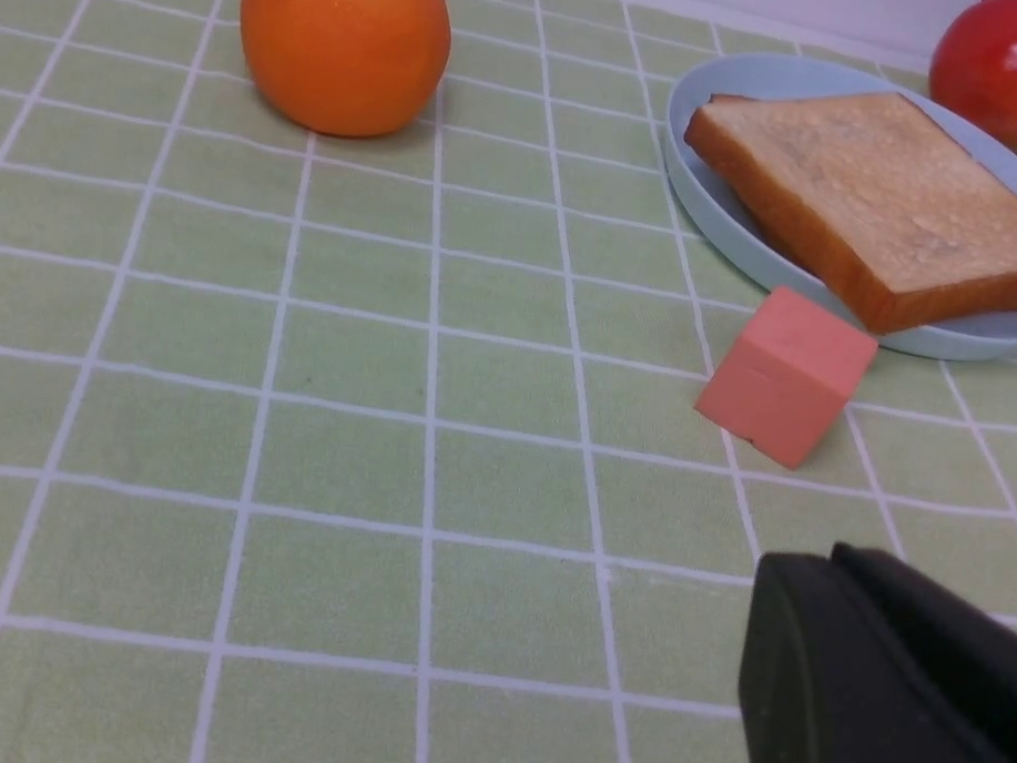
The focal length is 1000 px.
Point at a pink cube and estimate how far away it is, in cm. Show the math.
Location: (784, 376)
Endpoints: (747, 440), (830, 311)
Apparent size = sqrt((830 - 747)^2 + (440 - 311)^2) = 153 px
True size: about 4.6 cm
Depth = focal length * true size / apparent size = 1000 * 4.6 / 153 = 30.1 cm
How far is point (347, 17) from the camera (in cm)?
32.9
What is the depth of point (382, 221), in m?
0.34
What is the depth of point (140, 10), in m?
0.39
